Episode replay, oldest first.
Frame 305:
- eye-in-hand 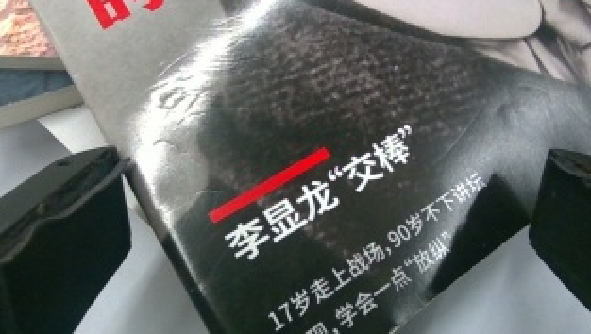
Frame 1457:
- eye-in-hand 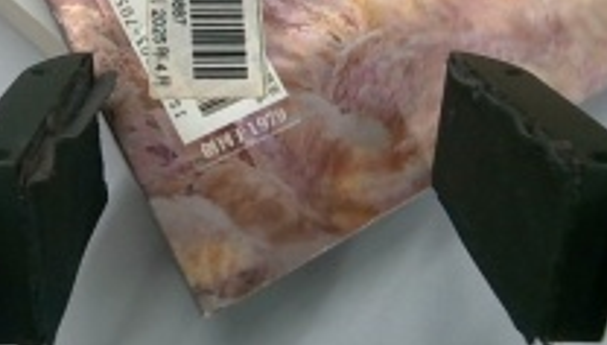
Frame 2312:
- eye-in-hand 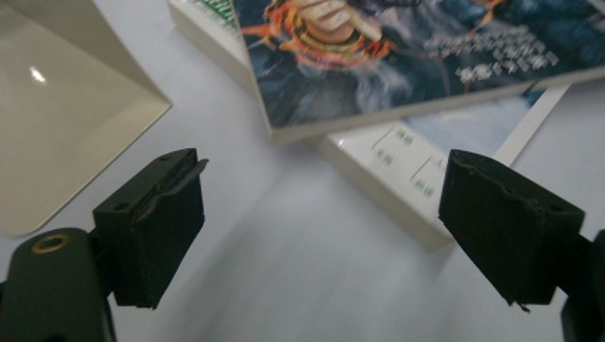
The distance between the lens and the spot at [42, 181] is 13.4 cm.
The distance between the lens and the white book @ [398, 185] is 12.4 cm.
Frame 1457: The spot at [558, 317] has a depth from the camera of 7.2 cm.
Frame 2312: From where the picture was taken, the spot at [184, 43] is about 17.9 cm away.
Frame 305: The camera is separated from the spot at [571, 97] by 10.1 cm.
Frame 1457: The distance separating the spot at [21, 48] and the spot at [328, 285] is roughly 7.9 cm.
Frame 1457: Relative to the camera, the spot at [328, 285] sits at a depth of 12.2 cm.
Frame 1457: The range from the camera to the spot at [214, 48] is 9.5 cm.
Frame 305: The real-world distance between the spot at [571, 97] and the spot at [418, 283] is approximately 6.2 cm.
